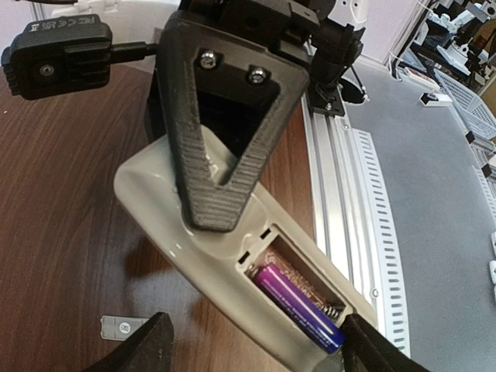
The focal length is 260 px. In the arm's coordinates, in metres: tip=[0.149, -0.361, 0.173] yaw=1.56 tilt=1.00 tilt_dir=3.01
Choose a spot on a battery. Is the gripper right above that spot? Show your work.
Battery: pixel (269, 279)
Going straight down, the gripper lands at: (257, 329)
Gap right in the picture ≈ 0.002 m
Gap up in the picture ≈ 0.018 m
Picture right, in the arm's axes = (cos(yaw), sin(yaw)) = (cos(1.56), sin(1.56)) = (0.011, 1.000)
Picture up, in the arm's axes = (-sin(yaw), cos(yaw)) = (-1.000, 0.011)
Move = gap right * picture right + gap up * picture up = 0.002 * (0.011, 1.000) + 0.018 * (-1.000, 0.011) = (-0.018, 0.002) m
Goal = tip + move = (0.149, -0.361) + (-0.018, 0.002) = (0.131, -0.359) m
Distance to move = sqrt((-0.018)^2 + 0.002^2) = 0.018 m
Lined up (within 0.02 m)? 0.018 < 0.02, so yes
